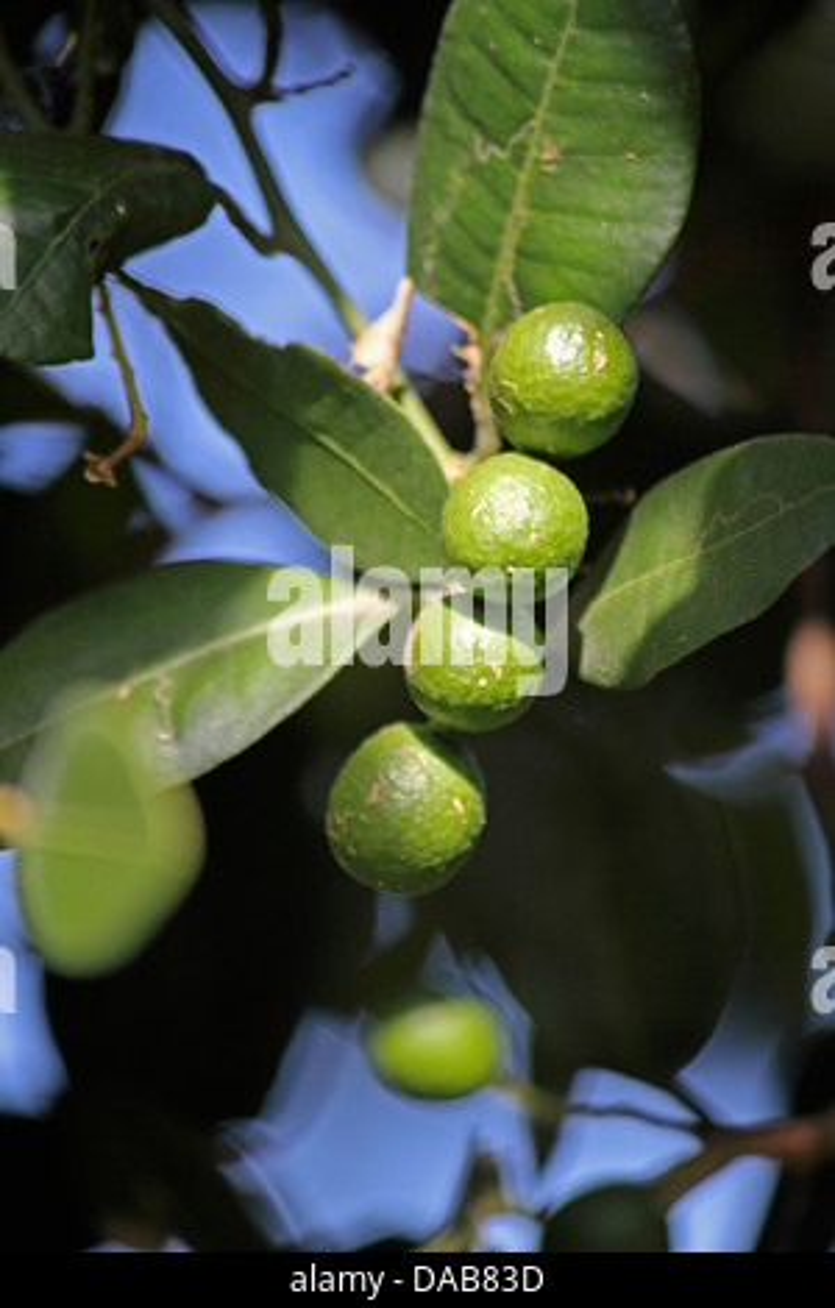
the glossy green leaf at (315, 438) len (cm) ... 6.7
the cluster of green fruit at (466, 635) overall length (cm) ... 9.8
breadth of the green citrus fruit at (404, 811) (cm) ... 2.5
